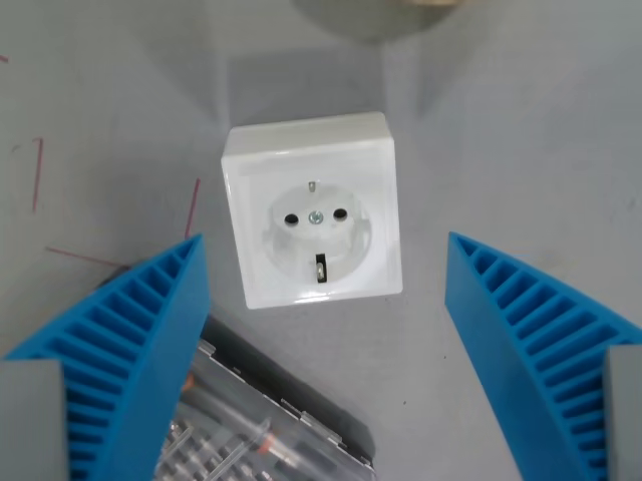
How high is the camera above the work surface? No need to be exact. about 25 centimeters
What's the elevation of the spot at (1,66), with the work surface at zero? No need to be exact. about 0 centimeters
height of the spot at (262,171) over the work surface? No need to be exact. about 5 centimeters
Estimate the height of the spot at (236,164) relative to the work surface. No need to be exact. about 5 centimeters
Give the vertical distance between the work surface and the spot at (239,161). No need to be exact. about 5 centimeters
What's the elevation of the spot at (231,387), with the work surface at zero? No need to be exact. about 2 centimeters
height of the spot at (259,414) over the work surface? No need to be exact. about 2 centimeters
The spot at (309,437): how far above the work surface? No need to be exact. about 2 centimeters
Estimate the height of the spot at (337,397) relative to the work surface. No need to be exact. about 0 centimeters
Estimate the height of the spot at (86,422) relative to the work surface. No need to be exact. about 18 centimeters
